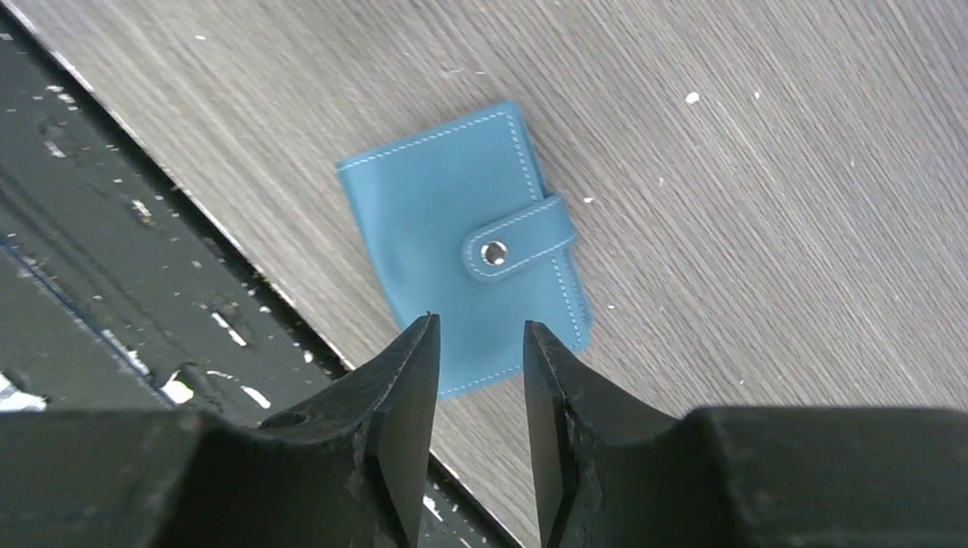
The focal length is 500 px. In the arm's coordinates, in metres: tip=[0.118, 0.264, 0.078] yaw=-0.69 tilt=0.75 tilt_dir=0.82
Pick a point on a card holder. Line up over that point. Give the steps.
Card holder: pixel (465, 225)
Spot straight below the gripper: (472, 301)
Offset right in the picture: about -0.003 m
Offset up in the picture: about 0.031 m
Picture right, in the arm's axes = (cos(yaw), sin(yaw)) = (cos(-0.69), sin(-0.69)) = (0.771, -0.637)
Picture up, in the arm's axes = (-sin(yaw), cos(yaw)) = (0.637, 0.771)
Move = offset right * picture right + offset up * picture up = -0.003 * (0.771, -0.637) + 0.031 * (0.637, 0.771) = (0.017, 0.026) m
New position = tip + move = (0.118, 0.264) + (0.017, 0.026) = (0.135, 0.290) m
Length of the move = sqrt(0.017^2 + 0.026^2) = 0.031 m
Lined up already (within 0.02 m)? 0.031 >= 0.02, so no
